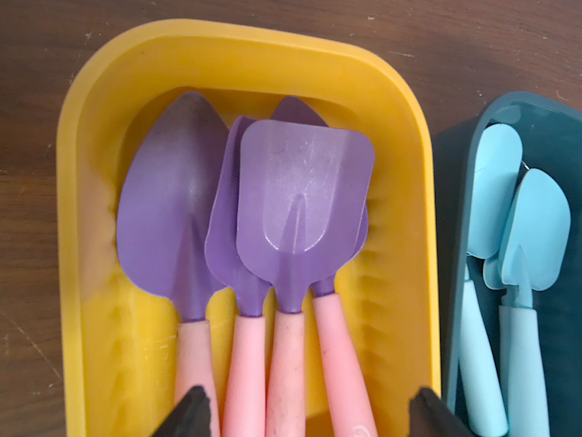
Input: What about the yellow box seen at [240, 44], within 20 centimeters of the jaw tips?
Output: Yes.
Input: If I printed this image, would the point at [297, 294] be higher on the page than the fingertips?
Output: Yes.
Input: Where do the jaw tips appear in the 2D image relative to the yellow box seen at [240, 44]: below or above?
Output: Below.
